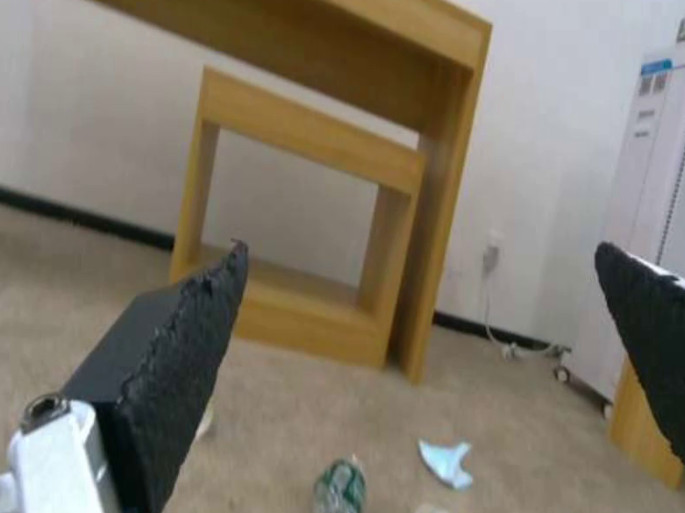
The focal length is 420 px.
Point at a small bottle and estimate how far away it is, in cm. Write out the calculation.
Position in the image: (340, 488)
Edges: (314, 495), (364, 501)
Size in the image = sqrt((364 - 314)**2 + (501 - 495)**2) = 50 px
Real size ~ 7.8 cm
Depth = focal length * real size / size in the image = 420 * 7.8 / 50 = 65.5 cm
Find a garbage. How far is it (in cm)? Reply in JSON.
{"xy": [442, 459], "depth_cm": 87.6}
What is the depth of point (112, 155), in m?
1.564
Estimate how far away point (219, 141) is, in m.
1.653
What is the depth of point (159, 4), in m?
1.250
